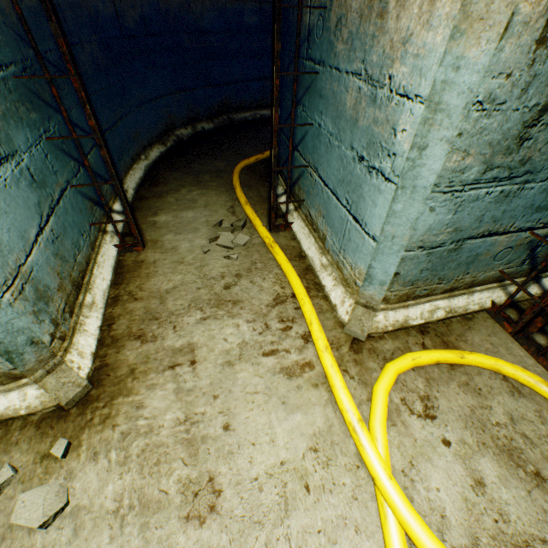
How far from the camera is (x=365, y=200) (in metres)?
1.50

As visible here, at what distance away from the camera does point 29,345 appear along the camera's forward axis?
1.26 m

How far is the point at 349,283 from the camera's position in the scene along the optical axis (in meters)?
1.83

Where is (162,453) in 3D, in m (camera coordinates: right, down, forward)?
(-0.52, 0.83, 1.27)

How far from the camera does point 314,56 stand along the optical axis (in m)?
1.79

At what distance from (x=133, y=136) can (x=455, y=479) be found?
13.5 ft

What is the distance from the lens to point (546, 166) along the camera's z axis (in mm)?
1259

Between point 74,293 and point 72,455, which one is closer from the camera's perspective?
point 72,455

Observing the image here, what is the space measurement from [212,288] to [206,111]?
384 centimetres

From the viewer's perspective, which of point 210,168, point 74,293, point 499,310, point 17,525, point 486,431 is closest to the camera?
point 17,525

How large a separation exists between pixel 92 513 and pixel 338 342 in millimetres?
1406

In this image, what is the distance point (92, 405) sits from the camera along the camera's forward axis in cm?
142

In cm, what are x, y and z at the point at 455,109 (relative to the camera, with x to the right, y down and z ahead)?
(65, -59, 98)

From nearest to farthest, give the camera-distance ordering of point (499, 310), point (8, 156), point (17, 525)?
1. point (17, 525)
2. point (8, 156)
3. point (499, 310)

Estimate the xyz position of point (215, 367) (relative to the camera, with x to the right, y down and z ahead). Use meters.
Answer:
(-0.34, 0.54, 1.58)

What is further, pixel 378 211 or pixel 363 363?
pixel 363 363

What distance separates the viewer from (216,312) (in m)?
1.87

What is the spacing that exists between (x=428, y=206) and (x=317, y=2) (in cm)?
145

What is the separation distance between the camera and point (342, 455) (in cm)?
128

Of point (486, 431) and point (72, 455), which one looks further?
point (486, 431)

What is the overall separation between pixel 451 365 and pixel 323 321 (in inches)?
31.1

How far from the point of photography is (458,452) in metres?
1.31

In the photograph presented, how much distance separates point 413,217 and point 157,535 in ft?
5.62
